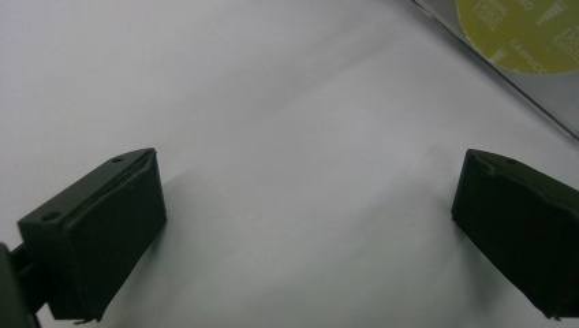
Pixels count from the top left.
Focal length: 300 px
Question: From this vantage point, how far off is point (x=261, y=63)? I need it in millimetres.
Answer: Depth: 120mm.

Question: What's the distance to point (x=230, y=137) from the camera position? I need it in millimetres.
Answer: I'd estimate 108mm.

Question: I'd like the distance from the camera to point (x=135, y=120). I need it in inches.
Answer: Roughly 4.2in from the viewpoint.

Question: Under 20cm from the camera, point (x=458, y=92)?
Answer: yes

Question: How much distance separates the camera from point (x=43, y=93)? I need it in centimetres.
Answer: Roughly 11.5cm from the viewpoint.

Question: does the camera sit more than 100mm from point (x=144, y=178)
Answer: no

